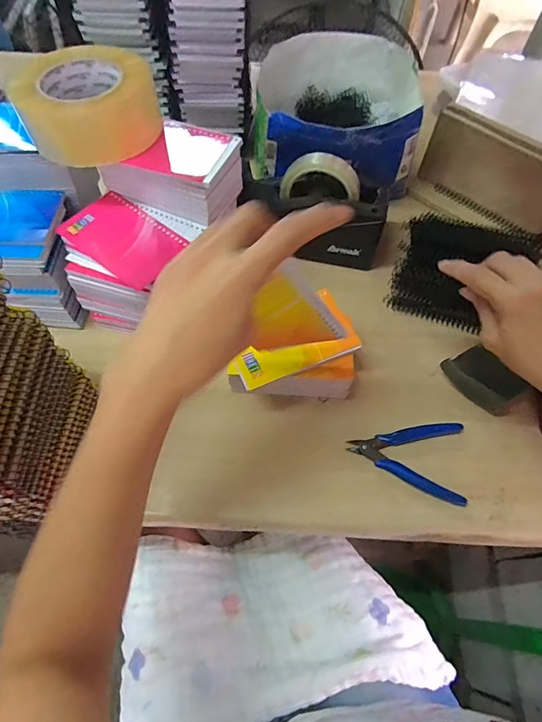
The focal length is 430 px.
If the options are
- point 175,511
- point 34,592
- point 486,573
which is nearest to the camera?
point 34,592

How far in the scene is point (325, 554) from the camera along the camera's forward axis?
0.565 m

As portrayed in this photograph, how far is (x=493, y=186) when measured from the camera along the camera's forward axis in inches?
23.48

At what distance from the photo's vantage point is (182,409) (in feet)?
1.557

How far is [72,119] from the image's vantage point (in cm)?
41.1

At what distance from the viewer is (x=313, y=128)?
20.20 inches

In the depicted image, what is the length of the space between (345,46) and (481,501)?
66.9 centimetres

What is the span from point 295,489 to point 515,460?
0.770 ft

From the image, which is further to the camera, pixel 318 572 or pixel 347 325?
pixel 318 572

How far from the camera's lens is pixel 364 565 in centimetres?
57.7

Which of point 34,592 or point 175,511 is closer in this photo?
point 34,592

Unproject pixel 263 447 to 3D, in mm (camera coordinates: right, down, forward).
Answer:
(-8, 93, 459)

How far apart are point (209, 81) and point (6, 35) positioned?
0.855 m

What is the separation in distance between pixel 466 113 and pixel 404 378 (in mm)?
371

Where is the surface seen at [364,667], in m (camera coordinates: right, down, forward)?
(0.103, 0.337, 0.471)

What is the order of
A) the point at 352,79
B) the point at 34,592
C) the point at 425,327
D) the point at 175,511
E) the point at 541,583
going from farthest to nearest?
the point at 541,583 > the point at 352,79 > the point at 425,327 > the point at 175,511 > the point at 34,592

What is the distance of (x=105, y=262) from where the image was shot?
0.437 m

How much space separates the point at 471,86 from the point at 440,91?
59 millimetres

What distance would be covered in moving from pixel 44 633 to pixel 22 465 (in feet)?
0.459

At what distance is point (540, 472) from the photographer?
17.68 inches

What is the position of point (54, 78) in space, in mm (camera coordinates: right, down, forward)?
(-219, -286, 434)

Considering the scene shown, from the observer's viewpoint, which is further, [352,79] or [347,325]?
[352,79]

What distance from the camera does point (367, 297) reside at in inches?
21.80
